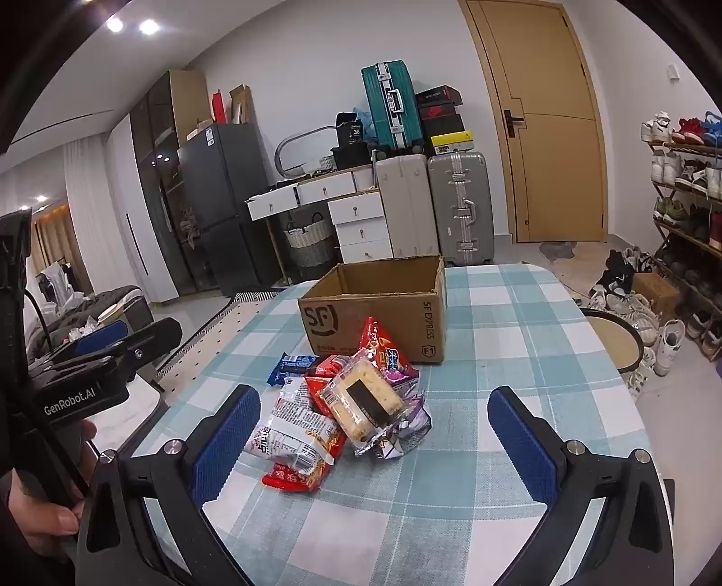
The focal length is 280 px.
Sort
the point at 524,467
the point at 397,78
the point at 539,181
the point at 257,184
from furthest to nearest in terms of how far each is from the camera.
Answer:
the point at 257,184, the point at 539,181, the point at 397,78, the point at 524,467

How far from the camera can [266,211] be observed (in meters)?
1.761

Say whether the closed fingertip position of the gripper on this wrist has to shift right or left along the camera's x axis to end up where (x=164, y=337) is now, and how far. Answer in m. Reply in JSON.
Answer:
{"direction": "left", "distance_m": 0.125}

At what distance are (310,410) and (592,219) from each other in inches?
104.47

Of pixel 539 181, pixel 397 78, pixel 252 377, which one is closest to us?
pixel 252 377

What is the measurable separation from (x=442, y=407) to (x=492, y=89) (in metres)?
2.306

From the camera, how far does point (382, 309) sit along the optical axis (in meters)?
0.345

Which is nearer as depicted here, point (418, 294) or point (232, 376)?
point (418, 294)

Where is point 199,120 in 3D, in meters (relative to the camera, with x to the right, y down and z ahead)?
(-1.618, -1.778, 1.711)

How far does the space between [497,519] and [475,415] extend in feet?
0.412

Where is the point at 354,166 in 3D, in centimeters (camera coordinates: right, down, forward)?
(-12.2, -93.6, 160.3)

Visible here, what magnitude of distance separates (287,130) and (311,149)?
31.6 cm

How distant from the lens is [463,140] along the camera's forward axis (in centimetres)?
143.4

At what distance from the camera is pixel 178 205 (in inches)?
78.11

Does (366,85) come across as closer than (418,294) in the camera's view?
No

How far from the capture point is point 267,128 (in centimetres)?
191.0

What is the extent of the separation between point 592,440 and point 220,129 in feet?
8.116

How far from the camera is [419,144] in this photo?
57.85 inches

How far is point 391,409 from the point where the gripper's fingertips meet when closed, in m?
0.114

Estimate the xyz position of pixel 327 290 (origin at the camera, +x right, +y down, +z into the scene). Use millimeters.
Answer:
(-78, -36, 465)

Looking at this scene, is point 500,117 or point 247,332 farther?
point 500,117

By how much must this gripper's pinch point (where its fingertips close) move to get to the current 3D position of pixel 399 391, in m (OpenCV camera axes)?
(0.025, 0.046, 0.146)

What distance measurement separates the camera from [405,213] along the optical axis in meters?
1.639

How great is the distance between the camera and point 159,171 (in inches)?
71.03

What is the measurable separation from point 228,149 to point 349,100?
1017 mm

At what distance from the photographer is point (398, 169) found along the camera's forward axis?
4.923 feet

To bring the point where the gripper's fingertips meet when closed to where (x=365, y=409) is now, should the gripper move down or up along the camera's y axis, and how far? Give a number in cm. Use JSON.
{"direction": "down", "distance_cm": 5.1}
